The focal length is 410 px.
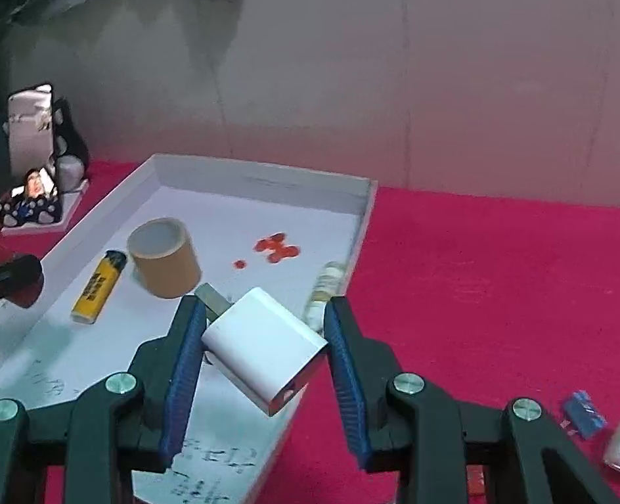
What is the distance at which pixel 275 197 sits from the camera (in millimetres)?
401

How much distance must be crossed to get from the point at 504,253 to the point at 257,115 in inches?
10.92

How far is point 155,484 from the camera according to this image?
0.21 m

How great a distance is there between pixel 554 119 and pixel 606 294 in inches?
6.47

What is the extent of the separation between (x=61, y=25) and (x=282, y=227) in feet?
1.22

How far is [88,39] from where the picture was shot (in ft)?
1.24

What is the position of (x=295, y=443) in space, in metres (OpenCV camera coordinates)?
(-0.006, 0.120, 0.234)

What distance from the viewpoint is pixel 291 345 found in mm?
111

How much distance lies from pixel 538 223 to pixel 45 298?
0.47 meters

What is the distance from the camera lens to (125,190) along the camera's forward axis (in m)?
0.39

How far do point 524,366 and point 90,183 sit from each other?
1.683ft

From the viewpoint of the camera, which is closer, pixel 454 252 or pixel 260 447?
pixel 260 447

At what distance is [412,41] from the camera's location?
1.019 ft

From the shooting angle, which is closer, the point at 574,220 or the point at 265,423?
the point at 265,423

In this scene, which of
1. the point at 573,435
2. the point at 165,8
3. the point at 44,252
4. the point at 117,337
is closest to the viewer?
the point at 573,435

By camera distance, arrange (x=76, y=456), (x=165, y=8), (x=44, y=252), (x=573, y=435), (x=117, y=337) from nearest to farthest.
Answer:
(x=76, y=456), (x=573, y=435), (x=117, y=337), (x=165, y=8), (x=44, y=252)

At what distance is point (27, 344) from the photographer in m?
0.28

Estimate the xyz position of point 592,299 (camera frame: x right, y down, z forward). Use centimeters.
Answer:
(23.6, 4.7, 27.7)

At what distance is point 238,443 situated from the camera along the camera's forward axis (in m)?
0.23

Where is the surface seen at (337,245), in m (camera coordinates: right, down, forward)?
(0.025, -0.006, 0.357)

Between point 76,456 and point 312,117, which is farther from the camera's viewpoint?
point 312,117

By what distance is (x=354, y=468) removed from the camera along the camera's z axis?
219mm

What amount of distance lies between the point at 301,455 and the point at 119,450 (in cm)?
19.0
